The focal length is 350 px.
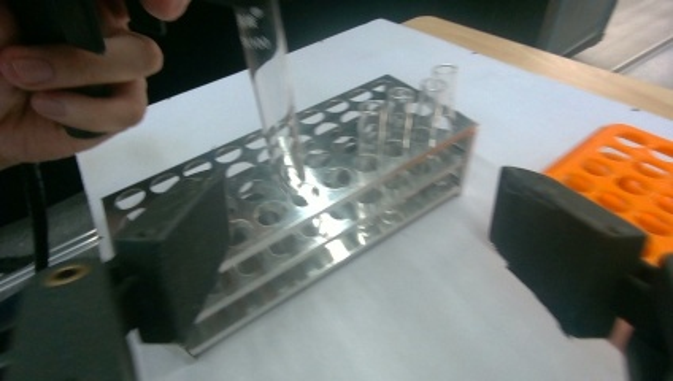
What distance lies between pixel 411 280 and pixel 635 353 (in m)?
0.18

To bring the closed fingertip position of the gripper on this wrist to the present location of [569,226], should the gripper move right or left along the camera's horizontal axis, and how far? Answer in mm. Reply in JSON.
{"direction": "right", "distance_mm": 39}

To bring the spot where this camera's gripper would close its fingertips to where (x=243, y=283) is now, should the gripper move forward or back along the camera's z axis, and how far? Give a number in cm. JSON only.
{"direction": "forward", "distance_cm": 9.5}

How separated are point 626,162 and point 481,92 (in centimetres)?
19.3

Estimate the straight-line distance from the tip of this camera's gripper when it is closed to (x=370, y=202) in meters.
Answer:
0.13

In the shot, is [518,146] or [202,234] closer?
[202,234]

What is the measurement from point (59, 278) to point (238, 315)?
172 millimetres

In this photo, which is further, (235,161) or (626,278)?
(235,161)

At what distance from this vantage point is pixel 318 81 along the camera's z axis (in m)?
0.46

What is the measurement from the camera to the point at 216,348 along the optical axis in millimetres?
222

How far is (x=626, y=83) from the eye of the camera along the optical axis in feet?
1.37

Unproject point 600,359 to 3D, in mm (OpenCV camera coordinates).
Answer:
(151, 97, 195)

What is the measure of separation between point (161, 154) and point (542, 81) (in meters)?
0.44

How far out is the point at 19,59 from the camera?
5.53 inches

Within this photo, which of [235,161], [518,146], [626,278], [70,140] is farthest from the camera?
[518,146]

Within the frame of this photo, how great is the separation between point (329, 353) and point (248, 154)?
0.14m

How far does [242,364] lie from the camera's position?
0.21 m

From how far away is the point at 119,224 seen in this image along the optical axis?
210 millimetres

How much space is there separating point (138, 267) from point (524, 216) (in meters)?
0.09

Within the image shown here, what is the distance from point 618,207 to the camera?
0.686 feet

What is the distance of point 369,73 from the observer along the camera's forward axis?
1.502 ft

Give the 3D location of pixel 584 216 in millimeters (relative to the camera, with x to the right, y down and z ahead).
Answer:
(50, 5, 69)

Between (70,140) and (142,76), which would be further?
(70,140)

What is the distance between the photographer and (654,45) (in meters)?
1.74

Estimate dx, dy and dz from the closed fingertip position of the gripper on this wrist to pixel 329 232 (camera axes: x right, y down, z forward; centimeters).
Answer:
(-1.3, 2.1, 11.4)

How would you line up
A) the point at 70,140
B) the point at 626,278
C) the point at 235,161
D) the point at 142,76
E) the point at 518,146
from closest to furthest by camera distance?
the point at 626,278
the point at 142,76
the point at 70,140
the point at 235,161
the point at 518,146

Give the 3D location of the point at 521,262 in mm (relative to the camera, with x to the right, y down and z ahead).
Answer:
(46, 18, 85)
